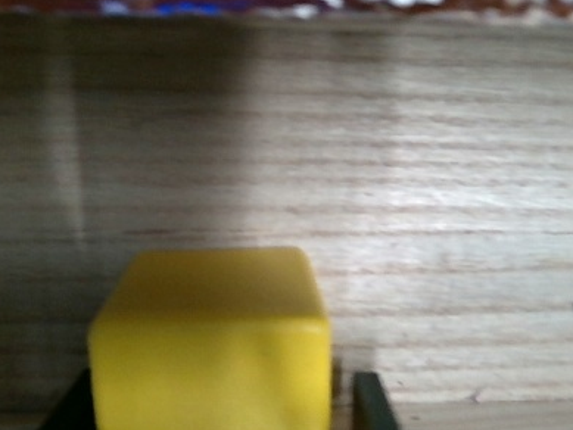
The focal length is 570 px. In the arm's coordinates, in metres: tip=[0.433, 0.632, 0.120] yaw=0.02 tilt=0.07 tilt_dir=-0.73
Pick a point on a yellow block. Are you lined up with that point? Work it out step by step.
Yellow block: pixel (212, 417)
Spot straight below the gripper: (235, 398)
Offset right in the image ≈ -0.005 m
Offset up in the image ≈ 0.020 m (measured in the arm's xy plane; from this camera angle, the point appears below the landing spot)
Image right, in the arm's axes = (cos(yaw), sin(yaw)) = (cos(0.02), sin(0.02)) = (1.000, 0.020)
Image up, in the arm's axes = (-sin(yaw), cos(yaw)) = (-0.020, 1.000)
Move = offset right × image right + offset up × image up = -0.005 × (1.000, 0.020) + 0.020 × (-0.020, 1.000) = (-0.005, 0.020) m
New position = tip + move = (0.433, 0.632) + (-0.005, 0.020) = (0.428, 0.652) m
Distance to move = √((-0.005)² + 0.020²) = 0.021 m
Lined up (within 0.02 m)? 0.021 ≥ 0.02, so no
